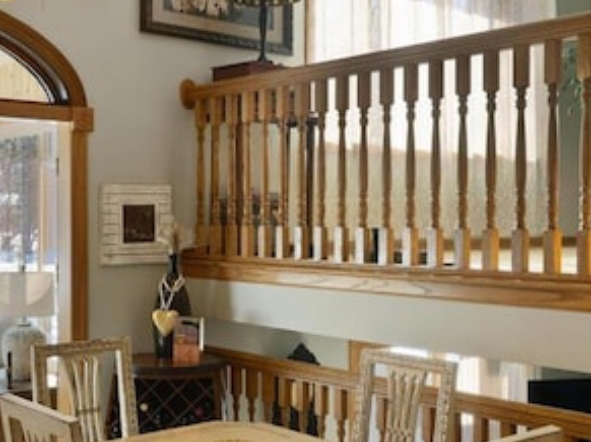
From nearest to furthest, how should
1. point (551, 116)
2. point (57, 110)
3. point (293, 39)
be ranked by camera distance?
point (551, 116)
point (57, 110)
point (293, 39)

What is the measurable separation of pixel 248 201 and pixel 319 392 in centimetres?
102

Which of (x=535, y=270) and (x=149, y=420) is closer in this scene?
(x=535, y=270)

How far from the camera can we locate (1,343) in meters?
5.87

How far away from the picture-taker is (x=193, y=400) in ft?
14.2

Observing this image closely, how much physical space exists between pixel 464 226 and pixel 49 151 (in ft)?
13.5

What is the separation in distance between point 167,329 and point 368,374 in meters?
1.38

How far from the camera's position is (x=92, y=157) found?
4582mm

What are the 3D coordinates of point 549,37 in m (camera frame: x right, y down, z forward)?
(0.86, -0.62, 3.12)

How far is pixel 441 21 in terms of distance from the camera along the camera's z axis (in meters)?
6.22

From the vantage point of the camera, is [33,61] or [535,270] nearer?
[535,270]

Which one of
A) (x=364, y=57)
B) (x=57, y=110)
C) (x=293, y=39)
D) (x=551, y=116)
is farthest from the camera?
(x=293, y=39)

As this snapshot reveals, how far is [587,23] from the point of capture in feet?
9.81

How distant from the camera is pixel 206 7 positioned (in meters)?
5.07

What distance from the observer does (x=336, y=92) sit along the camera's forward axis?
388 centimetres

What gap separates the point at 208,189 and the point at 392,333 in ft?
5.43

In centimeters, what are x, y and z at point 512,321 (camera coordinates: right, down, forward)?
(77, 36, 320)

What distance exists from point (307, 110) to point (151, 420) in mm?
1660

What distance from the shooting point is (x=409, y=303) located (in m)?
3.55

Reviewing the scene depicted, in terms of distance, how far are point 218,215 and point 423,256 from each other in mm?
1215

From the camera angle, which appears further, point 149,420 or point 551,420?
point 149,420

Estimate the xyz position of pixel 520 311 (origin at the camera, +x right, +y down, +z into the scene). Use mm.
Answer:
(790, 319, 3172)

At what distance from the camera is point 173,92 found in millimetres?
4907
